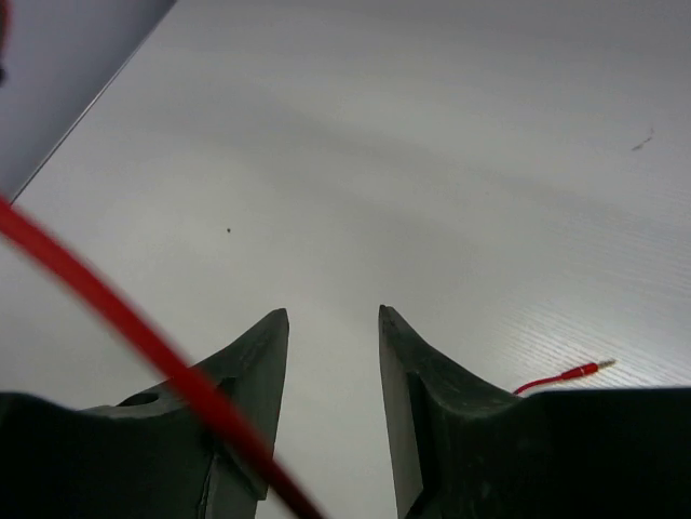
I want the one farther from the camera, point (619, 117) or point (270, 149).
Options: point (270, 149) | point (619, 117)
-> point (270, 149)
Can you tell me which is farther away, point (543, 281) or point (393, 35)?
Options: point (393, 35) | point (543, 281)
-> point (393, 35)
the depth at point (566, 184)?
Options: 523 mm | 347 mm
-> 347 mm
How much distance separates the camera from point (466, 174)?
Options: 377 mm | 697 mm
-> 377 mm
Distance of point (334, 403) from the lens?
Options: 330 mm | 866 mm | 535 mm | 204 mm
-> 330 mm
